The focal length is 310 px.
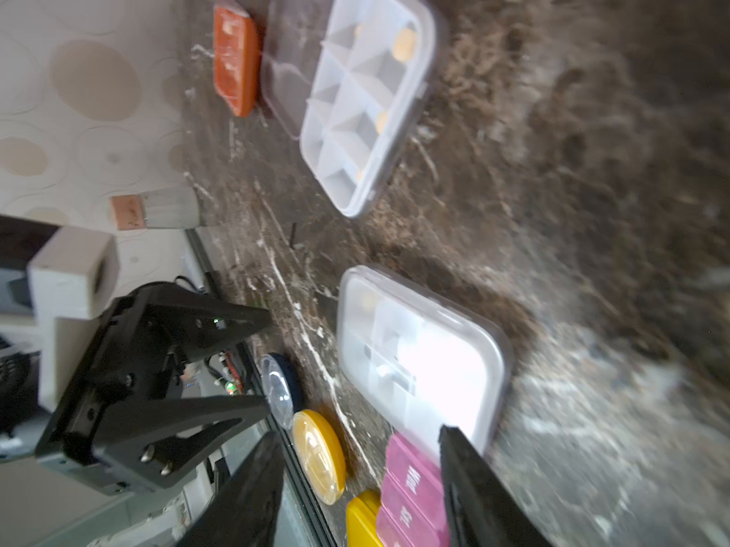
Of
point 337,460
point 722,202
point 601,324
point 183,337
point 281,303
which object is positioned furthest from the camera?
point 281,303

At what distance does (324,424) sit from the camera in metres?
0.269

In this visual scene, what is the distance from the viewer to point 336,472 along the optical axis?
25.4cm

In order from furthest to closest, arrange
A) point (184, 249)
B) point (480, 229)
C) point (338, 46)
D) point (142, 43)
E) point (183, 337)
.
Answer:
point (184, 249) → point (142, 43) → point (183, 337) → point (338, 46) → point (480, 229)

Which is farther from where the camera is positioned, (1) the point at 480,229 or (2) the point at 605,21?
(1) the point at 480,229

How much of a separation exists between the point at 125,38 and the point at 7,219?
1.564 feet

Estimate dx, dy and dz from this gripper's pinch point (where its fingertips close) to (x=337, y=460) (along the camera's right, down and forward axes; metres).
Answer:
(-0.023, 0.095, 0.161)

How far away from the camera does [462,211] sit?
133mm

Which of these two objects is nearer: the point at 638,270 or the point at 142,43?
the point at 638,270

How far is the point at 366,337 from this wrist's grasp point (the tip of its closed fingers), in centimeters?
7.4

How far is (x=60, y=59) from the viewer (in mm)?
419

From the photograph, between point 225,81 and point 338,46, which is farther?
point 225,81

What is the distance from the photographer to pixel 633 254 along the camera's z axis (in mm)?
92

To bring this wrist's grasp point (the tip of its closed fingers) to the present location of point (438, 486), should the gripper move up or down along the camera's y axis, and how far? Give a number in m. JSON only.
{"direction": "down", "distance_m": 0.044}

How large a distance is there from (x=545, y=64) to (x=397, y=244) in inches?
3.66

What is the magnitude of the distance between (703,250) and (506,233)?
0.052 meters

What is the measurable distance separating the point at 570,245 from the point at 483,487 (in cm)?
7.7

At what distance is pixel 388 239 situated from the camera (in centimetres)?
17.2

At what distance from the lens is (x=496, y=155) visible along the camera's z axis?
0.117 m

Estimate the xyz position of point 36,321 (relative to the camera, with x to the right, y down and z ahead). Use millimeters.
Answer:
(-146, 20, 134)

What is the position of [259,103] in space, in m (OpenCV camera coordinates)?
(-0.092, -0.138, 0.265)

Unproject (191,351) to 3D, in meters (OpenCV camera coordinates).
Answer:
(-0.135, 0.057, 0.237)

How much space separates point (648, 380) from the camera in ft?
0.312

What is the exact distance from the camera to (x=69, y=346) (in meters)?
0.158

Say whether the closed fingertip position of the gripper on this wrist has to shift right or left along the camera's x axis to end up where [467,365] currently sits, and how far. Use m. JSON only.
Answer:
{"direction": "right", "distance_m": 0.041}

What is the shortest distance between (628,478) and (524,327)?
0.179 ft

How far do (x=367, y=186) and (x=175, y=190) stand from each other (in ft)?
1.489
